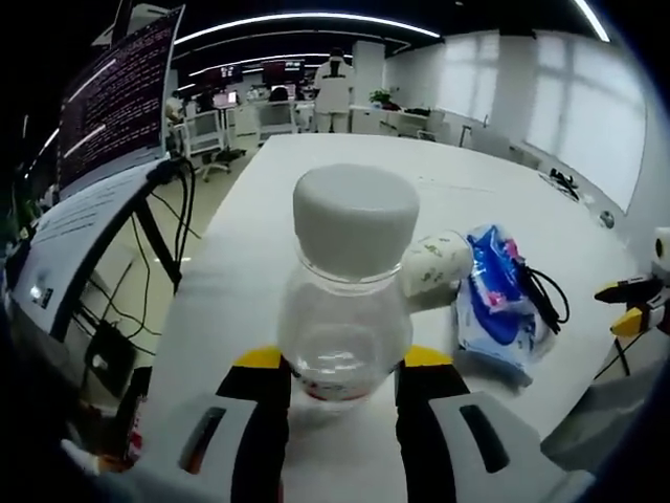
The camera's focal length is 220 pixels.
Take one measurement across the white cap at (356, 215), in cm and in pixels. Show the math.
Actual size ~ 3.2 cm
Edge pixels: (356, 165), (356, 279)
Apparent size = 279 - 165 = 114 px
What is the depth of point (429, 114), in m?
2.74
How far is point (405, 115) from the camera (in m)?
2.87
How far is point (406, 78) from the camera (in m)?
4.22
